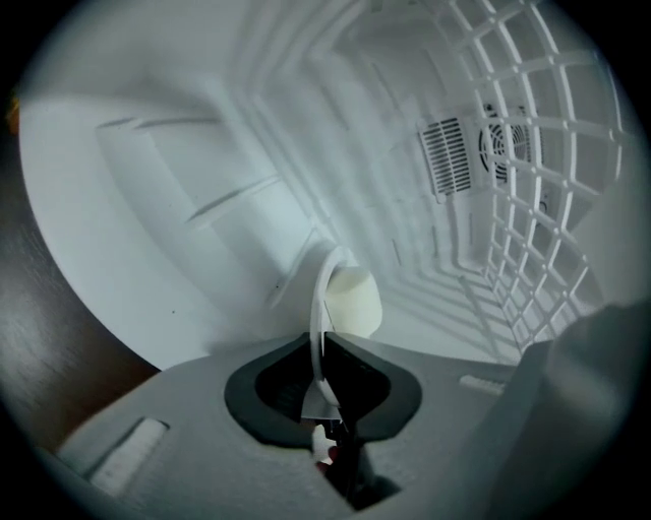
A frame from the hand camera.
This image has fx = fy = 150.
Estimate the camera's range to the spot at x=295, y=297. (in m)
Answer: about 0.117 m
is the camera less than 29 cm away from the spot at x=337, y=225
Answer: yes
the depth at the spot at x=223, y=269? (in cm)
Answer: about 7.5 cm
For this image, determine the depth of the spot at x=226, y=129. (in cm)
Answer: about 9.0 cm
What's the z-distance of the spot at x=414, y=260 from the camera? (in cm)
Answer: about 22.5 cm
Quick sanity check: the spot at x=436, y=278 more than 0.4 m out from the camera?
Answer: no
